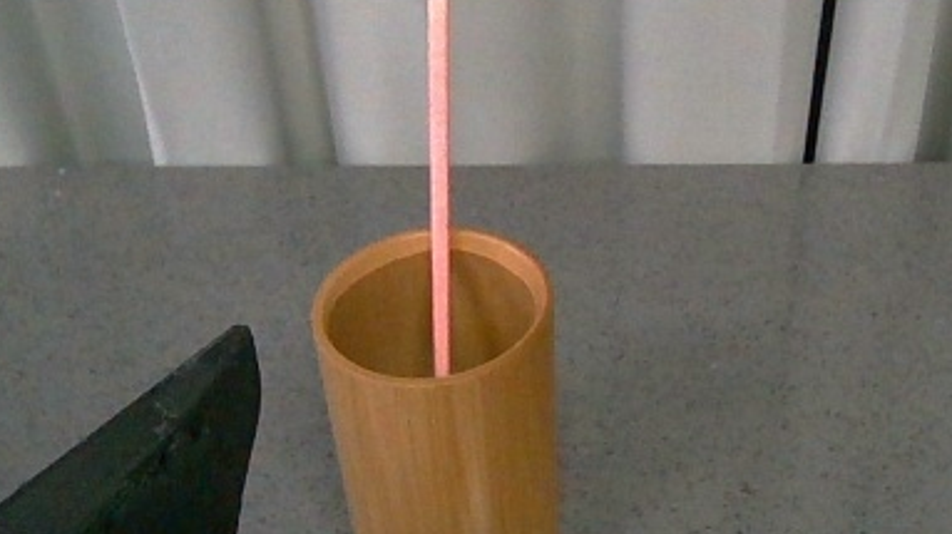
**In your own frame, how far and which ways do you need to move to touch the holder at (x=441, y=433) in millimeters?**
Left by 48 mm, down by 167 mm, forward by 146 mm

